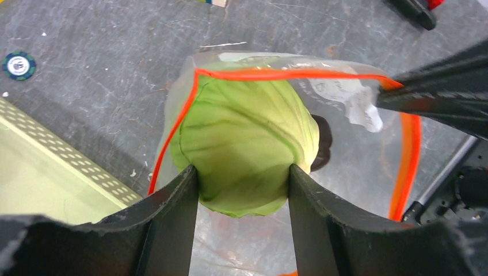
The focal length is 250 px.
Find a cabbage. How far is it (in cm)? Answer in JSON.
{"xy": [246, 134], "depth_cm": 12.6}
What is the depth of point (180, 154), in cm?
13.8
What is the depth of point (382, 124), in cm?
39.6
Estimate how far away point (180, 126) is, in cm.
13.7
